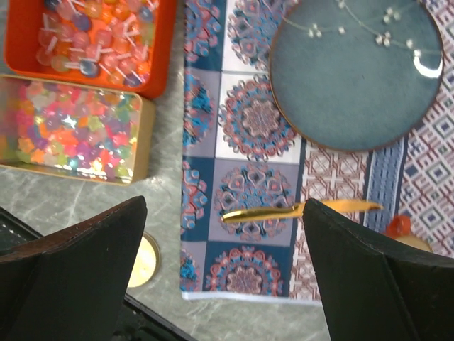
What distance along the pointing axis separates the jaws from the beads located at 71,128?
20.4cm
Would lining up on the blue plate located at 355,71 mean heading right? True or false?
true
Would the blue plate located at 355,71 remain out ahead of the end effector after it moves 15cm forward? True or false?
true
What's the lateral misalignment of the beads located at 71,128 relative to the jaws?
left by 21.8cm
